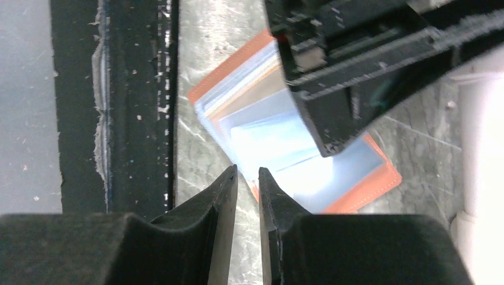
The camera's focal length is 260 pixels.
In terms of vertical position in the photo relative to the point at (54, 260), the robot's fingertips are further up.
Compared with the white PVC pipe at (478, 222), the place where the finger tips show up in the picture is higher.
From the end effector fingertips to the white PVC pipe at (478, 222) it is 14.4 cm.
